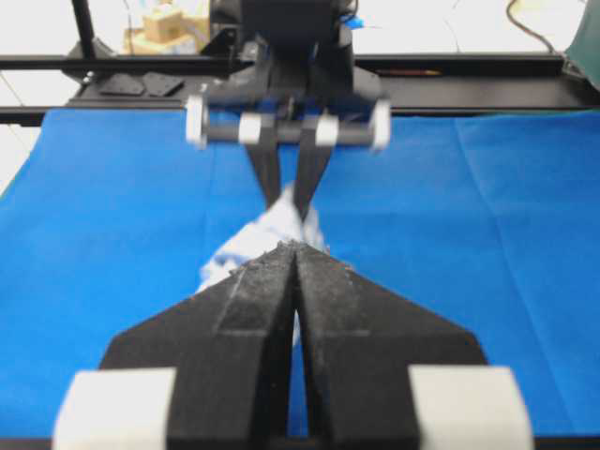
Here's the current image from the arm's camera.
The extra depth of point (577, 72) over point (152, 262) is 0.321 metres.
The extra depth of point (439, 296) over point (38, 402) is 0.089 metres.
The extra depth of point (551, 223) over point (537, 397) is 0.154 metres.
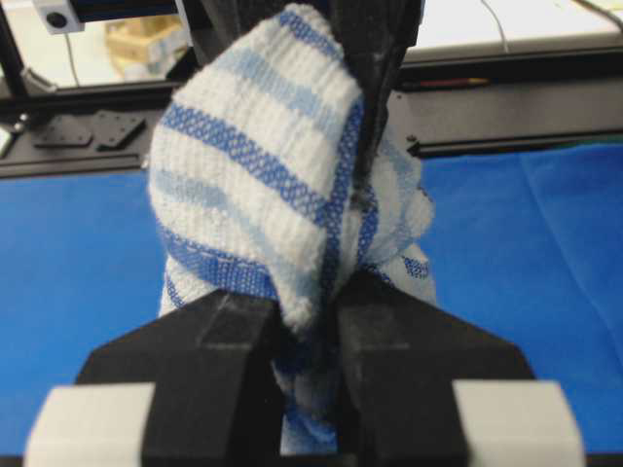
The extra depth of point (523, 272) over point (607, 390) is 0.075 metres.
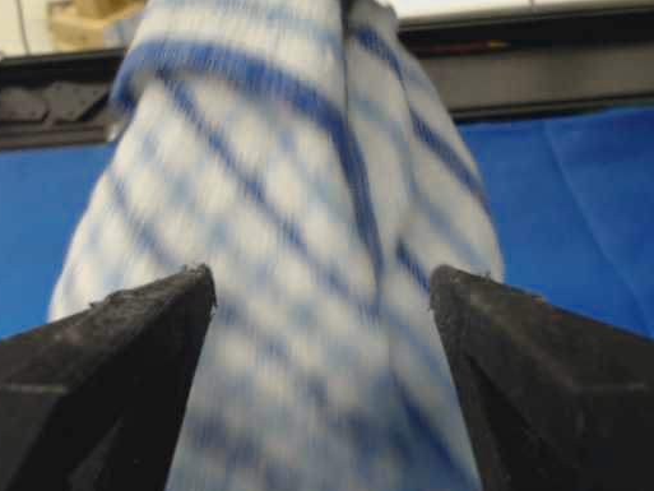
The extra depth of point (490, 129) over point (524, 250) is 0.117 metres.
